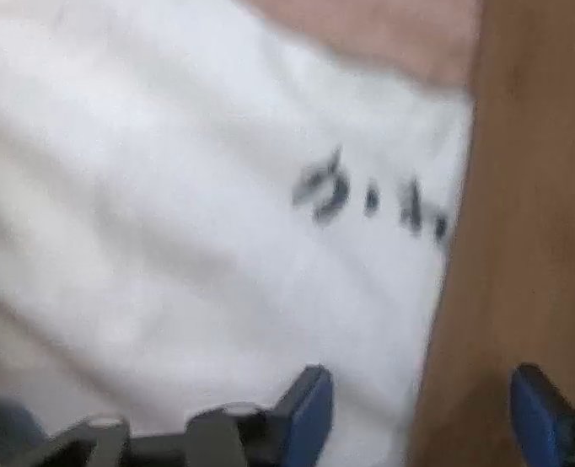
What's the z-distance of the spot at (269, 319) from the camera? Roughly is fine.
The scene depth at the spot at (269, 319) is 153 millimeters.
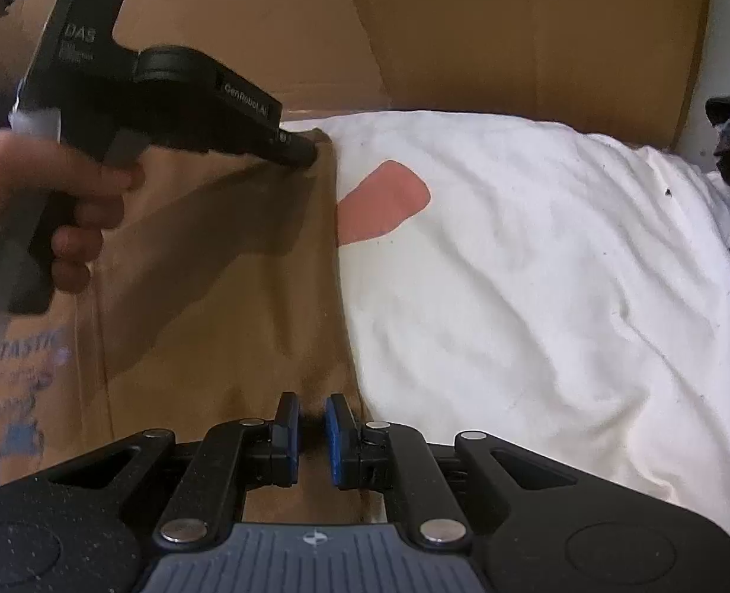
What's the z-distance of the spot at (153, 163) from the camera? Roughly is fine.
The scene depth at the spot at (153, 163) is 324 millimeters.
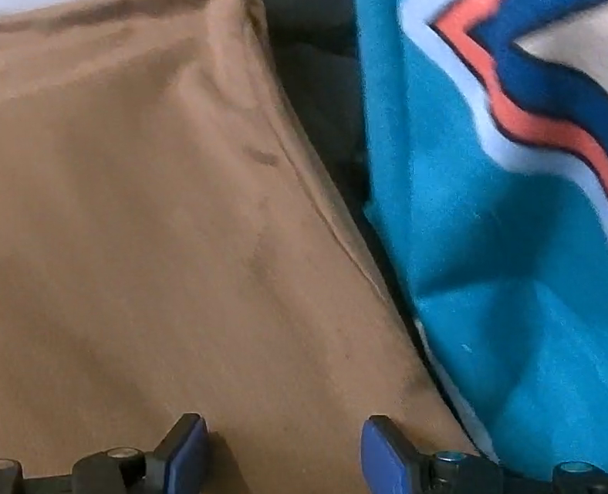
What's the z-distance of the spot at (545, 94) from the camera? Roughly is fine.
The scene depth at the spot at (545, 94) is 93 millimeters.
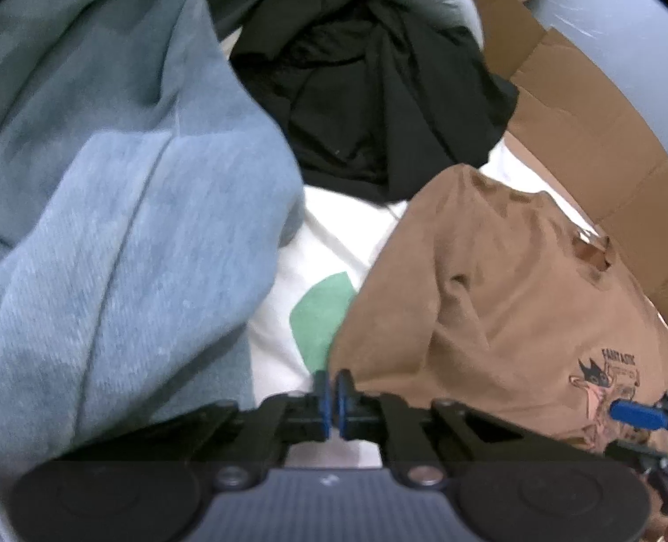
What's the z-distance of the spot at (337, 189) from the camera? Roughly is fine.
The scene depth at the spot at (337, 189) is 210 millimeters.
